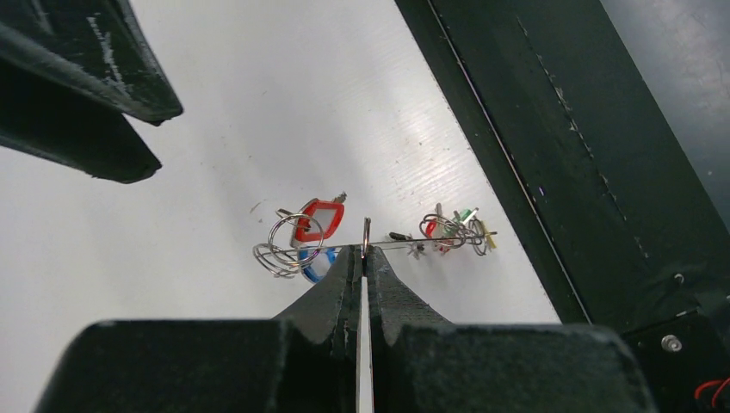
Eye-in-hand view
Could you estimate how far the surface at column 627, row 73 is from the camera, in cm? Maybe 32.8 cm.
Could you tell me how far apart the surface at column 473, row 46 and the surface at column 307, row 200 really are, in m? approx 0.226 m
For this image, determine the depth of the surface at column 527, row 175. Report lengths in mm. About 348 mm.
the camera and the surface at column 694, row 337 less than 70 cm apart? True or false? True
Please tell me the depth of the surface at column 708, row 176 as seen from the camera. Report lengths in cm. Estimated at 31.2 cm.
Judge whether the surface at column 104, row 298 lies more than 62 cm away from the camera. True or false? False
